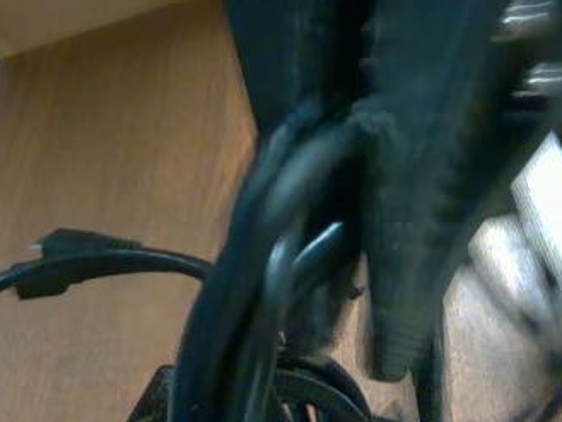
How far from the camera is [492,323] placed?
1.445ft

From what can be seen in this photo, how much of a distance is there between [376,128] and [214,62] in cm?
66.9

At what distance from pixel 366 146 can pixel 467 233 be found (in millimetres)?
29

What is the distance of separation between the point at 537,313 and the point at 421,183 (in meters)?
0.392

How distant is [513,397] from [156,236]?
0.354 meters

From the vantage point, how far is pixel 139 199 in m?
0.616

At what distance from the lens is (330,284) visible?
9.8cm

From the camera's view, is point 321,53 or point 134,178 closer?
point 321,53

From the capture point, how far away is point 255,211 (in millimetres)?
77

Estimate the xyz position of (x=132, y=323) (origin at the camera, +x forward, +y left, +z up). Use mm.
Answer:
(521, 143, -108)

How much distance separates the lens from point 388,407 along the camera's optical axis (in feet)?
1.373

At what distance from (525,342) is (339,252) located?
1.253 ft

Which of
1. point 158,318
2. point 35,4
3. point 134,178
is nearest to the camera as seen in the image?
point 158,318

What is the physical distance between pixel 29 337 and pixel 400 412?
0.365 m

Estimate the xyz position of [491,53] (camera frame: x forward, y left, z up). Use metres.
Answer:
(0.095, -0.034, 0.026)

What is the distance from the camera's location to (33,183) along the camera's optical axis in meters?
0.684

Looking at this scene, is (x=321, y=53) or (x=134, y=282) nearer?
(x=321, y=53)

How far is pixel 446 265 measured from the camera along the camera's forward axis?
0.104 meters

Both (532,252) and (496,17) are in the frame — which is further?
(532,252)

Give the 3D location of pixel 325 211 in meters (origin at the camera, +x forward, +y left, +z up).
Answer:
(0.091, -0.007, 0.000)

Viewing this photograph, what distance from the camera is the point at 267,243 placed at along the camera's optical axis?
76 millimetres

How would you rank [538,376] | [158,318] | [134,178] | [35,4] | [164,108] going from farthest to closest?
[35,4] > [164,108] > [134,178] > [158,318] > [538,376]

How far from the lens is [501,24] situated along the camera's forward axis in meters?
0.094
